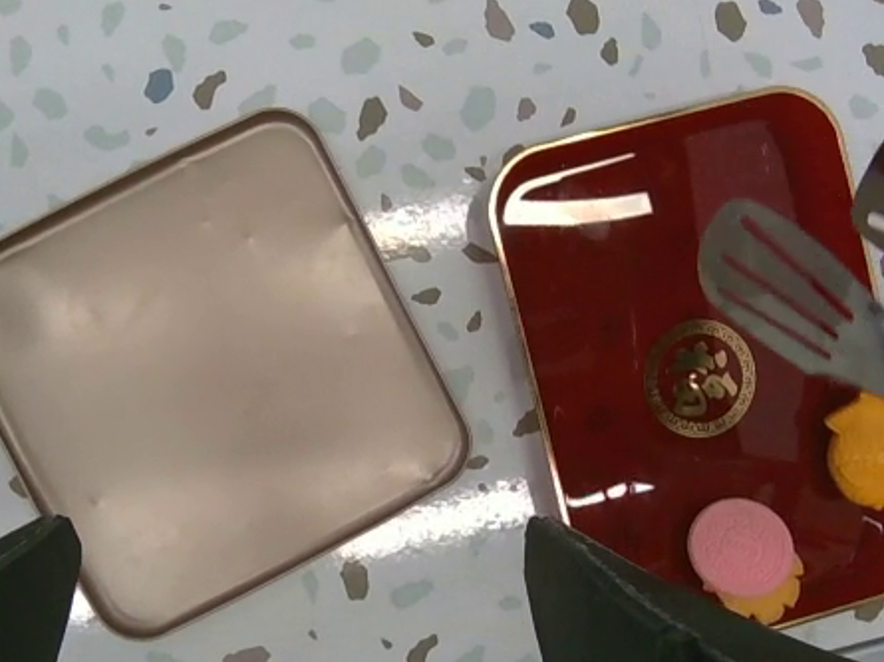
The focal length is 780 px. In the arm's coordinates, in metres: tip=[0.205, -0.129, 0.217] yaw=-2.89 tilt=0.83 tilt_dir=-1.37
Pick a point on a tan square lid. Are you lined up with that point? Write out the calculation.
Tan square lid: at (197, 362)
Going straight down, the gripper lands at: (293, 453)
Gap right in the image ≈ -0.042 m
Gap up in the image ≈ 0.040 m
Image right, in the arm's axes = (cos(yaw), sin(yaw)) = (cos(-2.89), sin(-2.89)) = (-0.969, -0.249)
Image up, in the arm's axes = (-sin(yaw), cos(yaw)) = (0.249, -0.969)
Move = gap right × image right + gap up × image up = -0.042 × (-0.969, -0.249) + 0.040 × (0.249, -0.969) = (0.051, -0.028) m
Goal = tip + move = (0.205, -0.129) + (0.051, -0.028) = (0.256, -0.157) m
Distance to move = √(0.051² + (-0.028)²) = 0.058 m
Lined up (within 0.02 m)? 0.058 ≥ 0.02, so no
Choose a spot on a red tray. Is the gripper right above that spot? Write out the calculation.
Red tray: at (598, 213)
Going straight down, the gripper lands at: (293, 453)
Gap right in the image ≈ 0.141 m
Gap up in the image ≈ 0.109 m
Image right, in the arm's axes = (cos(yaw), sin(yaw)) = (cos(-2.89), sin(-2.89)) = (-0.969, -0.249)
Image up, in the arm's axes = (-sin(yaw), cos(yaw)) = (0.249, -0.969)
Move = gap right × image right + gap up × image up = 0.141 × (-0.969, -0.249) + 0.109 × (0.249, -0.969) = (-0.109, -0.141) m
Goal = tip + move = (0.205, -0.129) + (-0.109, -0.141) = (0.096, -0.270) m
Distance to move = √((-0.109)² + (-0.141)²) = 0.178 m
Lined up (within 0.02 m)? 0.178 ≥ 0.02, so no
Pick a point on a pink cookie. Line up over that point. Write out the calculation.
Pink cookie: at (739, 541)
Going straight down, the gripper lands at: (293, 453)
Gap right in the image ≈ 0.201 m
Gap up in the image ≈ -0.040 m
Image right, in the arm's axes = (cos(yaw), sin(yaw)) = (cos(-2.89), sin(-2.89)) = (-0.969, -0.249)
Image up, in the arm's axes = (-sin(yaw), cos(yaw)) = (0.249, -0.969)
Move = gap right × image right + gap up × image up = 0.201 × (-0.969, -0.249) + (-0.040) × (0.249, -0.969) = (-0.205, -0.011) m
Goal = tip + move = (0.205, -0.129) + (-0.205, -0.011) = (0.000, -0.140) m
Distance to move = √((-0.205)² + (-0.011)²) = 0.205 m
Lined up already (within 0.02 m)? 0.205 ≥ 0.02, so no
